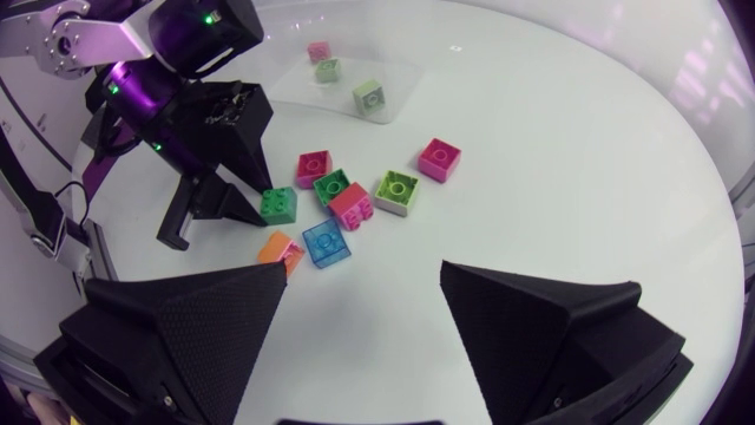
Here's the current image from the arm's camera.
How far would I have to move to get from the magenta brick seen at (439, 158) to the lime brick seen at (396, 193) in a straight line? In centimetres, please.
Around 5.7 cm, point to point.

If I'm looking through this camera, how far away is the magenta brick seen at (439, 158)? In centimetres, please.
25.8 cm.

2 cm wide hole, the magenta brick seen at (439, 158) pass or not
no

